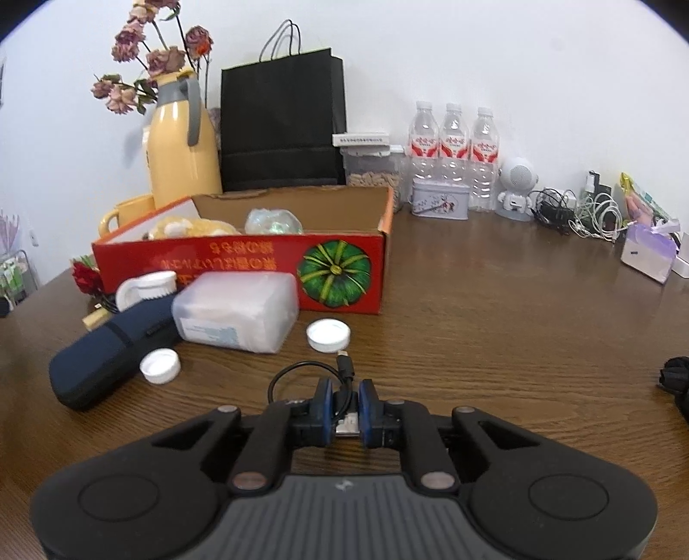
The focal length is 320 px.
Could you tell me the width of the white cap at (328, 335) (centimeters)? Approximately 3.0 cm.
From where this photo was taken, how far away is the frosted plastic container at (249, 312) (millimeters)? Approximately 203 mm.
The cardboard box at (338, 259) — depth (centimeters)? Approximately 24.2 cm.
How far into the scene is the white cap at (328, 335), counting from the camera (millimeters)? Approximately 225 mm.
